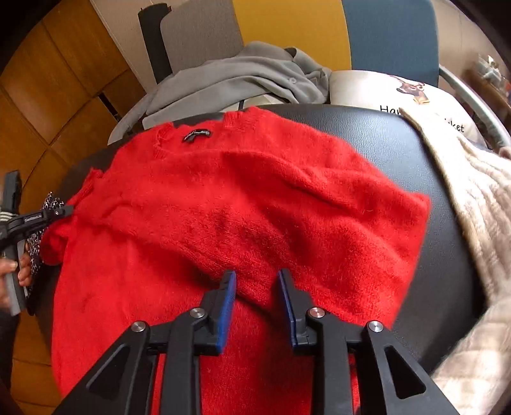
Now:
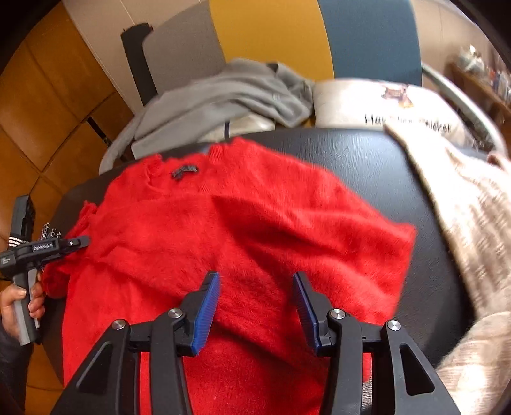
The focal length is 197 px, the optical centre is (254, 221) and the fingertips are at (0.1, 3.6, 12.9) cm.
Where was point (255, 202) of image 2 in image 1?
[269, 157]
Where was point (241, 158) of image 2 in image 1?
[256, 123]
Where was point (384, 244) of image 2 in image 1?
[401, 208]
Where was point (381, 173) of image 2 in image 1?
[397, 151]
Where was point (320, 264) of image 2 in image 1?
[336, 223]
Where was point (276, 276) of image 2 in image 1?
[288, 235]
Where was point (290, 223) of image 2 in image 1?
[306, 178]
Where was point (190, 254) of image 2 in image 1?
[197, 211]
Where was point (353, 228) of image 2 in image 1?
[370, 187]
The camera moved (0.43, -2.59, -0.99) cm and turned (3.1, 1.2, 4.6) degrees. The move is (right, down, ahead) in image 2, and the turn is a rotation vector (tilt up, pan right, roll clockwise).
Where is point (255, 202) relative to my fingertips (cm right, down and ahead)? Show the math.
Match in image 1: (269, 157)
Lens distortion: small
With the camera's turn undone = (269, 157) rotated by (-3.1, -1.2, -4.6) degrees = (260, 168)
Disparity in y = 168 − 202 = -34 px
Pixels from centre = 168 − 221 = -53 px
Depth = (focal length × move down − pixels from centre × move ahead) ÷ disparity = (197 × (-2.59) − (-53) × (-0.99)) ÷ (-34) = (-510.23 − 52.47) ÷ (-34) = -562.7 ÷ (-34) = 16.6 cm
Right of the camera = (x − centre x) × depth ÷ focal length = (255 − 254) × 16.6 ÷ 197 = 0.1 cm
Down from the camera = (y − centre y) × depth ÷ focal length = (202 − 221) × 16.6 ÷ 197 = -1.6 cm
From the fingertips = (right, down, depth) − fingertips = (0.1, -1.6, 16.6) − (0.1, 3.6, 12.9) = (0.0, -5.2, 3.7) cm
Would closing now pinch that exact spot? no
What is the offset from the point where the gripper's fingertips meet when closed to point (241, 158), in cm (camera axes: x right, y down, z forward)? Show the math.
Match in image 1: (256, 123)
Lens distortion: too large to triangulate
Estimated depth ≈ 21.1 cm
Right of the camera ≈ -1.4 cm
Down from the camera ≈ -7.0 cm
From the fingertips = (right, down, depth) − fingertips = (-1.4, -7.0, 21.1) − (0.1, 3.6, 12.9) = (-1.5, -10.6, 8.2) cm
Would closing now pinch that exact spot? no
